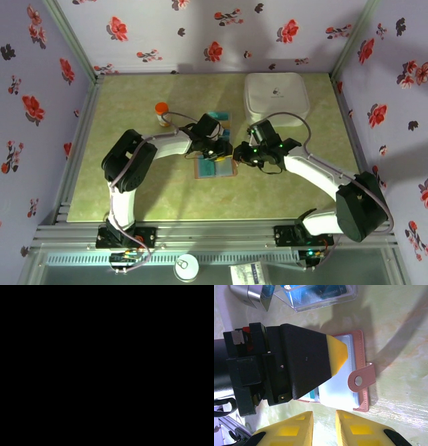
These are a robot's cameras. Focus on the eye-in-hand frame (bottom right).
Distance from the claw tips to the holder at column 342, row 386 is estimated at 8 cm.
